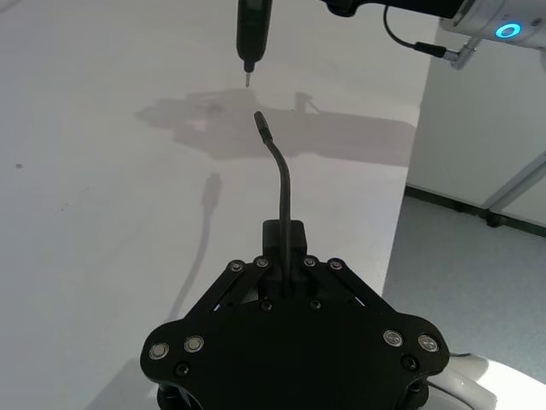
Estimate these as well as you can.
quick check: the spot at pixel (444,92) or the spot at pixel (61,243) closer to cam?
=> the spot at pixel (61,243)
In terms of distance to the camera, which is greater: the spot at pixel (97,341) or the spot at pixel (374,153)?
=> the spot at pixel (374,153)
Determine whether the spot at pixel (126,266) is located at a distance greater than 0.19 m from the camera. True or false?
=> true
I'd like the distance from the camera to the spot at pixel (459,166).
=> 1.096 m
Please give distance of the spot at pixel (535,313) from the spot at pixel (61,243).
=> 1.369 m
